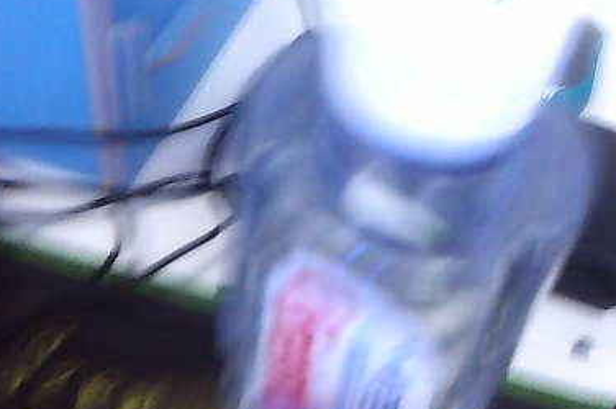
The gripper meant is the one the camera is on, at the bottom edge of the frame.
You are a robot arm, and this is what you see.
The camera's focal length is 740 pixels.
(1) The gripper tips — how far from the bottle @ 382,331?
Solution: 17 millimeters
